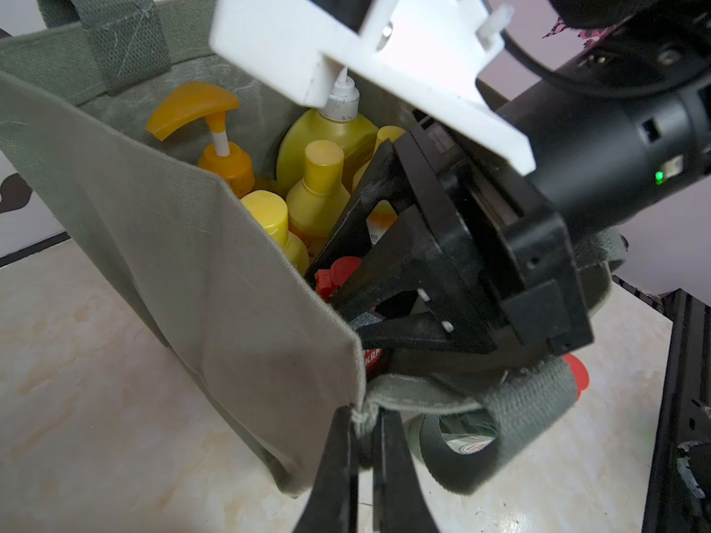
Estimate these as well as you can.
<question>Not the pixel distance, the real one: how far is the orange pump bottle at [225, 161] from point [67, 60], in centimetres?</question>
<answer>roughly 8.3cm</answer>
<question>Not the pixel distance, the real one: how far is point [119, 173] from point [465, 169], in centimetres?</question>
<answer>roughly 13.0cm</answer>
<question>Not the pixel distance, the real one: how far is point [627, 186] from point [646, 197], in centimetres?</question>
<answer>roughly 0.9cm</answer>
